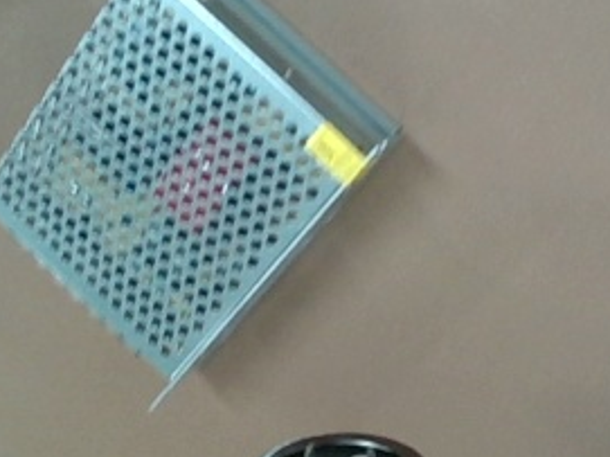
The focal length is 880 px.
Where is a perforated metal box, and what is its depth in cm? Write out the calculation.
Position in the image: (194, 138)
Endpoints: (63, 279), (288, 27)
Size in the image = √((288 − 63)² + (279 − 27)²) = 338 px
Real size ≈ 12.0 cm
Depth = focal length × real size ÷ size in the image = 880 × 12.0 ÷ 338 = 31.2 cm
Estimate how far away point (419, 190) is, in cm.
31.2
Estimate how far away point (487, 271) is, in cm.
31.2
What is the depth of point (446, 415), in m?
0.328
